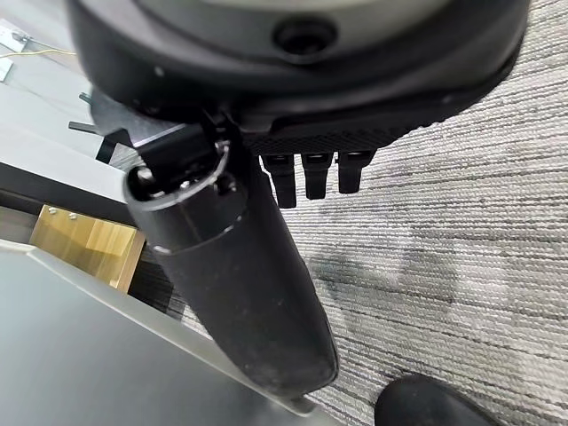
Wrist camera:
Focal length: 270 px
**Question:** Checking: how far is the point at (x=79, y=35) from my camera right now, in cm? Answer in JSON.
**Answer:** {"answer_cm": 4.5}

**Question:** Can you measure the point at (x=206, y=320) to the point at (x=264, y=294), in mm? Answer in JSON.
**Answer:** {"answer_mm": 21}

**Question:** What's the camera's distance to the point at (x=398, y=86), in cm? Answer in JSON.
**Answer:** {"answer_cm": 4.7}

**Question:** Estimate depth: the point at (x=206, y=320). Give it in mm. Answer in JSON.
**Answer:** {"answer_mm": 84}

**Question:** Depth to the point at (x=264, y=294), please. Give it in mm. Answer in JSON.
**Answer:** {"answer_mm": 80}

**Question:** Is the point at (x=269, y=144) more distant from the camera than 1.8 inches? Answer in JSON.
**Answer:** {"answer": true}

